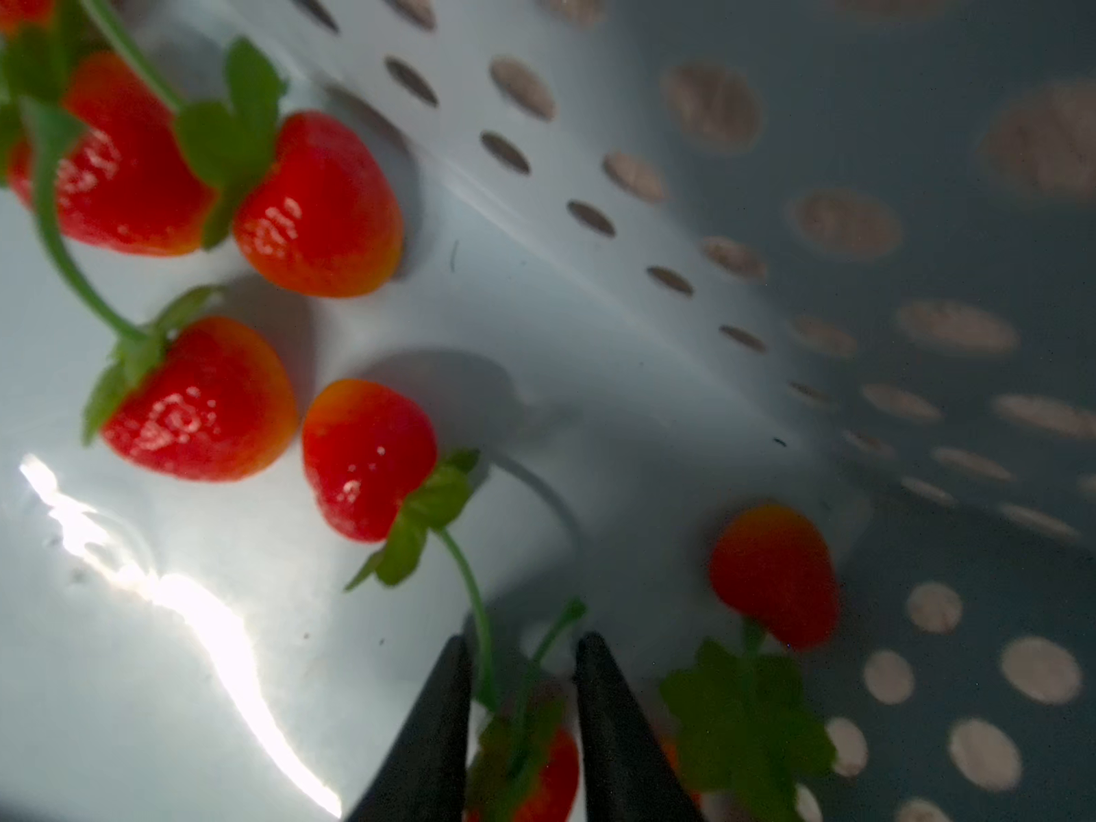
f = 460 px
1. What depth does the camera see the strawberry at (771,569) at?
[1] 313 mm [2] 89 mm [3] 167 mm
[2]
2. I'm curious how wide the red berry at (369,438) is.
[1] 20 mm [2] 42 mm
[1]
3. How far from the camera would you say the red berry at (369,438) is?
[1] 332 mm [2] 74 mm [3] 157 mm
[2]
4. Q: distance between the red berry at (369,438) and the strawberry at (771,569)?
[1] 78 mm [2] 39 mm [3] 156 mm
[1]
